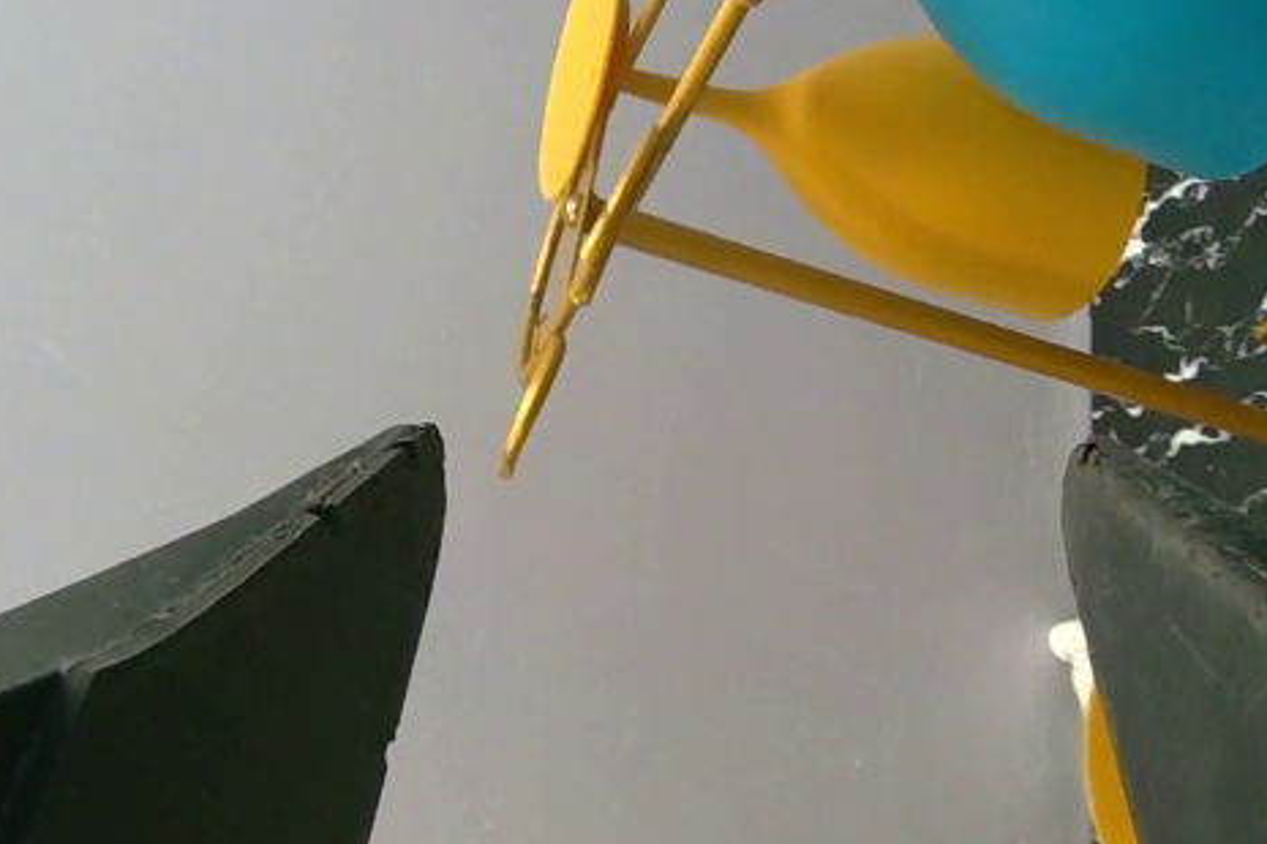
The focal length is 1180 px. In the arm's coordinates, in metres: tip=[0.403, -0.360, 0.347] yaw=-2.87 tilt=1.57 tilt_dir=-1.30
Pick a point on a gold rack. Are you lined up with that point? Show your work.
Gold rack: at (944, 325)
Spot straight below the gripper: right of the image
Offset right in the image ≈ -0.105 m
Offset up in the image ≈ 0.131 m
Image right, in the arm's axes = (cos(yaw), sin(yaw)) = (cos(-2.87), sin(-2.87)) = (-0.963, -0.268)
Image up, in the arm's axes = (-sin(yaw), cos(yaw)) = (0.268, -0.963)
Move = offset right · image right + offset up · image up = -0.105 · (-0.963, -0.268) + 0.131 · (0.268, -0.963) = (0.136, -0.098) m
New position = tip + move = (0.403, -0.360) + (0.136, -0.098) = (0.539, -0.458) m
Distance to move = √(0.136² + (-0.098)²) = 0.168 m
Lined up (within 0.02 m)? 0.168 ≥ 0.02, so no
